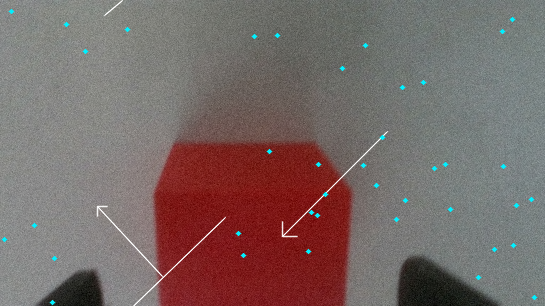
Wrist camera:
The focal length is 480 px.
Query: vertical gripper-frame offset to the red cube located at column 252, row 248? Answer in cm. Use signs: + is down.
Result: -1.3
